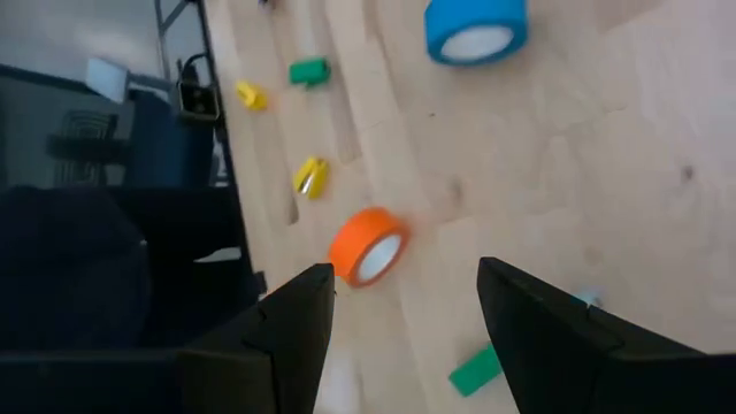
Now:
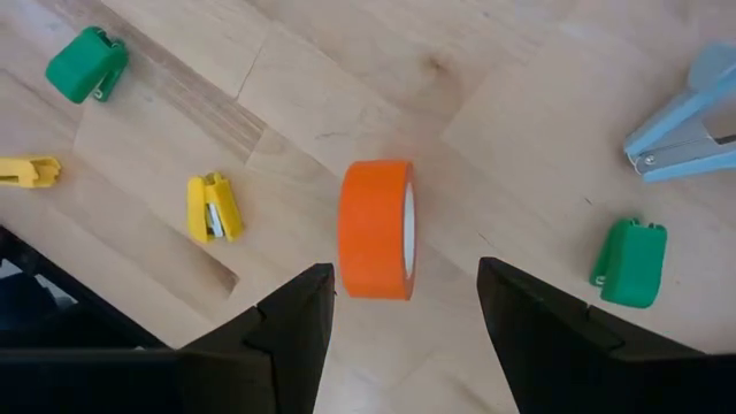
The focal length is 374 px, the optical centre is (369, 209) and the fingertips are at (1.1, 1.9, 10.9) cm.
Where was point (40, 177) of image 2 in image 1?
[254, 103]
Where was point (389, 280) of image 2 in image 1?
[345, 270]
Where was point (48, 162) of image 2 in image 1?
[263, 99]
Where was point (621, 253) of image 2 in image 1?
[468, 368]
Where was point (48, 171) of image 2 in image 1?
[259, 103]
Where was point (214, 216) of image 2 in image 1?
[308, 182]
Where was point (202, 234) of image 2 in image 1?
[297, 186]
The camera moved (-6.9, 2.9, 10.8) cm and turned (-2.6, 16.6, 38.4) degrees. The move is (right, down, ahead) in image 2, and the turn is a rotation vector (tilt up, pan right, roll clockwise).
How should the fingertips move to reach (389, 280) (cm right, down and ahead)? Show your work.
Match in image 1: (345, 270)
Lens distortion: small
Corrected for the turn = (345, 270) rotated by (2.6, -16.6, -38.4) degrees = (281, 294)
Parallax in x = 281 - 389 = -108 px
Pixels from centre = 281 - 369 = -88 px
Depth = (focal length * move right - pixels from centre * move ahead) / parallax = (374 * (-6.9) - (-88) * 10.8) / (-108) = (-2580.6 - (-950.4)) / (-108) = -1630.2 / (-108) = 15.1 cm
Right of the camera = (x - centre x) * depth / focal length = (389 - 369) * 15.1 / 374 = 0.8 cm
Down from the camera = (y - centre y) * depth / focal length = (280 - 209) * 15.1 / 374 = 2.9 cm
From the fingertips = (right, down, depth) - fingertips = (0.8, 2.9, 15.1) - (1.1, 1.9, 10.9) = (-0.3, 1.0, 4.2) cm
Between the fingers? no
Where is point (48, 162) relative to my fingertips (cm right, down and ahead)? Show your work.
Match in image 1: (263, 99)
Lens distortion: small
Corrected for the turn = (263, 99) rotated by (2.6, -16.6, -38.4) degrees = (74, 207)
Parallax in y = 207 - 162 = 45 px
Pixels from centre = 207 - 209 = -2 px
Depth = (focal length * move down - pixels from centre * move ahead) / parallax = (374 * 2.9 - (-2) * 10.8) / 45 = (1084.6 - (-21.6)) / 45 = 1106.2 / 45 = 24.6 cm
Right of the camera: about -21.4 cm
Down from the camera: about -3.1 cm
From the fingertips = (right, down, depth) - fingertips = (-21.4, -3.1, 24.6) - (1.1, 1.9, 10.9) = (-22.5, -5.0, 13.7) cm
Between the fingers? no
